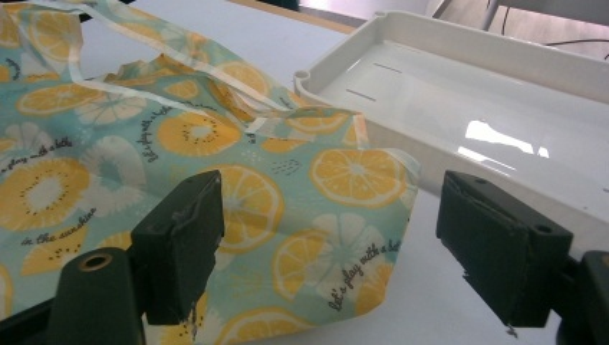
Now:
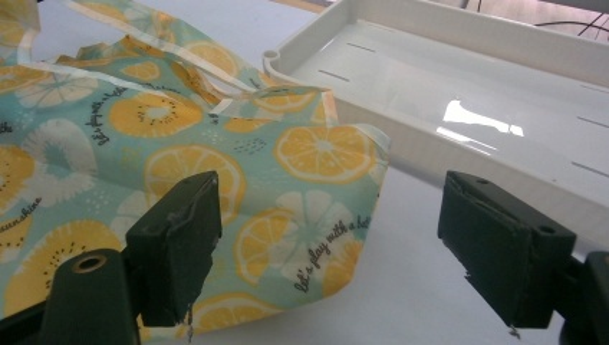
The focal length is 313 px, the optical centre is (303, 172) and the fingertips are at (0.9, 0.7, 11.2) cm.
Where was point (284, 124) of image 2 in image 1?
[317, 145]
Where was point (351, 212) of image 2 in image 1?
[383, 235]
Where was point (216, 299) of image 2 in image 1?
[253, 312]
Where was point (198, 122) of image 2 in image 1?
[238, 142]
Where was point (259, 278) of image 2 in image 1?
[294, 294]
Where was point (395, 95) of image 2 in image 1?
[420, 115]
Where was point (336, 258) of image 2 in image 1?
[369, 279]
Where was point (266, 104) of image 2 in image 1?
[299, 124]
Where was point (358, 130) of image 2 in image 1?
[389, 154]
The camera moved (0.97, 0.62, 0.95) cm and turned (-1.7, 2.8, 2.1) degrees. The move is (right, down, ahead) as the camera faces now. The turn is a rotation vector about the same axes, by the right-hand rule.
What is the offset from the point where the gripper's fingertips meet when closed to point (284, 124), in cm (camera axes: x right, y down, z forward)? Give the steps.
In image 1: (317, 145)
Lens distortion: small
Without the rotation = (317, 145) rotated by (1.7, -2.8, -2.1) degrees = (301, 135)
Parallax in x = 301 - 284 = 17 px
Pixels from centre = 301 - 303 = -2 px
Depth = (focal length · move right - pixels from centre · move ahead) / parallax = (313 · 0.97 - (-2) · 0.95) / 17 = (303.61 - (-1.9)) / 17 = 305.51 / 17 = 18.0 cm
Right of the camera = (x - centre x) · depth / focal length = (284 - 303) · 18.0 / 313 = -1.1 cm
Down from the camera = (y - centre y) · depth / focal length = (124 - 172) · 18.0 / 313 = -2.8 cm
From the fingertips = (right, down, depth) - fingertips = (-1.1, -2.8, 18.0) - (0.9, 0.7, 11.2) = (-2.0, -3.5, 6.8) cm
Between the fingers? no
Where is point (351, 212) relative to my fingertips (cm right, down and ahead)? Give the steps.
In image 1: (383, 235)
Lens distortion: small
Without the rotation = (383, 235) rotated by (1.7, -2.8, -2.1) degrees = (369, 222)
Parallax in x = 369 - 351 = 18 px
Pixels from centre = 369 - 303 = 66 px
Depth = (focal length · move right - pixels from centre · move ahead) / parallax = (313 · 0.97 - 66 · 0.95) / 18 = (303.61 - 62.7) / 18 = 240.91 / 18 = 13.4 cm
Right of the camera = (x - centre x) · depth / focal length = (351 - 303) · 13.4 / 313 = 2.1 cm
Down from the camera = (y - centre y) · depth / focal length = (212 - 172) · 13.4 / 313 = 1.7 cm
From the fingertips = (right, down, depth) - fingertips = (2.1, 1.7, 13.4) - (0.9, 0.7, 11.2) = (1.2, 1.0, 2.2) cm
Between the fingers? no
